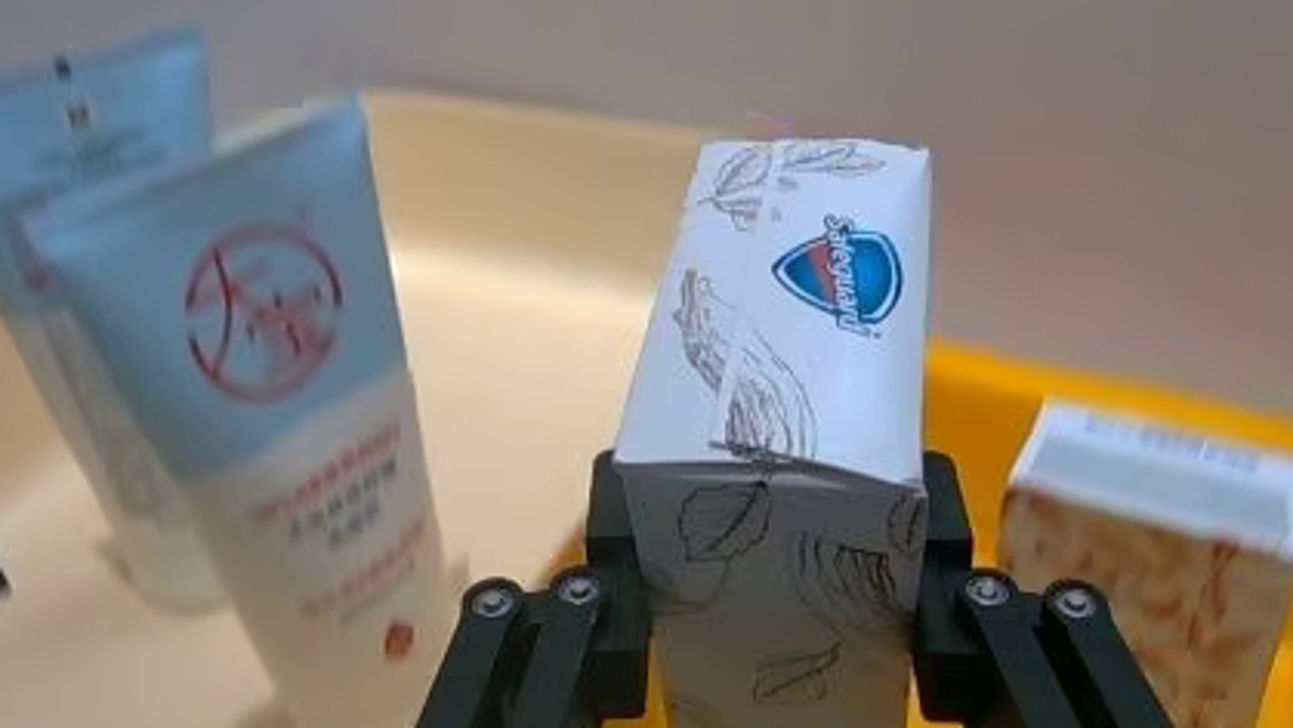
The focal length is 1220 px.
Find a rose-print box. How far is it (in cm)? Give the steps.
Pixel: (1174, 519)
Edges: (1000, 559), (1281, 631)
Size in the image = sqrt((1281 - 1000)**2 + (631 - 559)**2) = 290 px
True size ~ 6.0 cm
Depth = focal length * true size / size in the image = 1220 * 6.0 / 290 = 25.2 cm
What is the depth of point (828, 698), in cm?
16.2
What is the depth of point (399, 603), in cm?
30.7
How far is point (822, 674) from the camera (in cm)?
15.9
